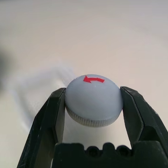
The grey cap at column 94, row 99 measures 4.9 cm across.
